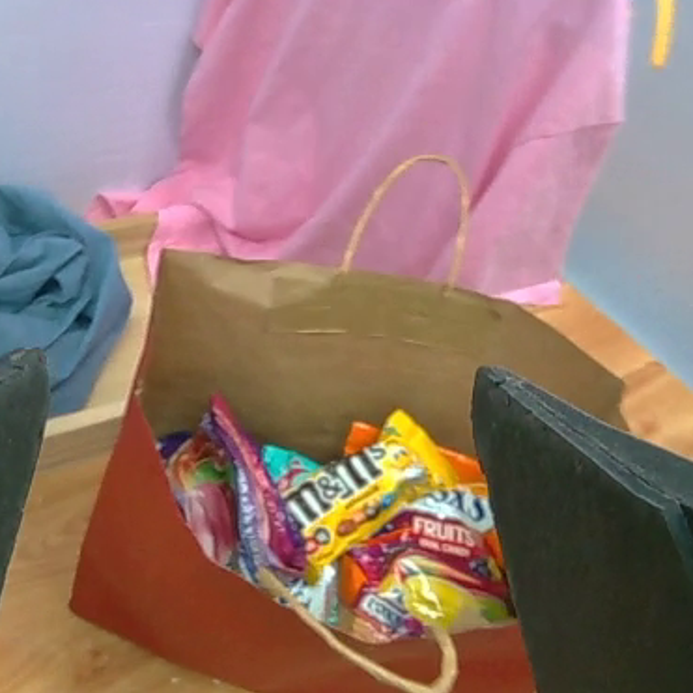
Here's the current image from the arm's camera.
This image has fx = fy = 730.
Seen from the wrist camera, if a straight sideways move brings the gripper against the packet at <353, 494>, which side of the packet at <353, 494>, left or right, gets touched? Format: JSON
Answer: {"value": "left"}
From the camera's view, to which side is the packet at <353, 494> displaced from the gripper, left or right? Format: JSON
Answer: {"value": "right"}
